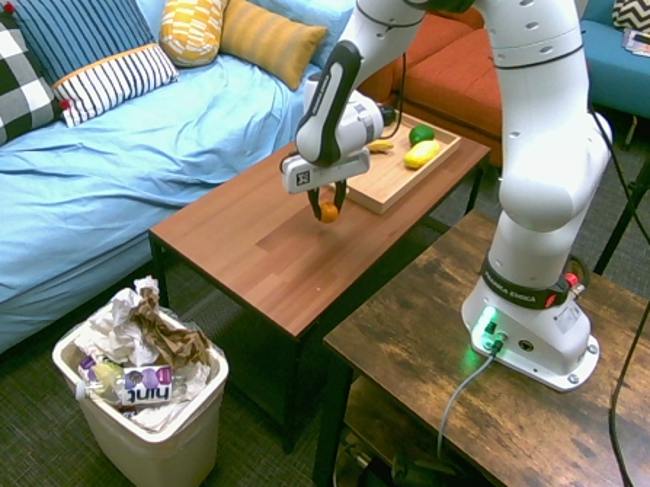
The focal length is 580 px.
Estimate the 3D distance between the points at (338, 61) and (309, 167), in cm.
31.5
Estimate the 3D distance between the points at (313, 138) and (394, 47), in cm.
21.7
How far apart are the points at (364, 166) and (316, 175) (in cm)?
11.5
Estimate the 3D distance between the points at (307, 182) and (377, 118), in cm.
22.5
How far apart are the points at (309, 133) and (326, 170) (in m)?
0.207
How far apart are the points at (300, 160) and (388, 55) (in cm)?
34.4
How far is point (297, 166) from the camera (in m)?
1.199
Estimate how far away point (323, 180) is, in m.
1.242
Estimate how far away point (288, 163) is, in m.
1.204
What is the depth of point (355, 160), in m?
1.250
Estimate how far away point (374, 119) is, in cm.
107.9
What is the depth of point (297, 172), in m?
1.205
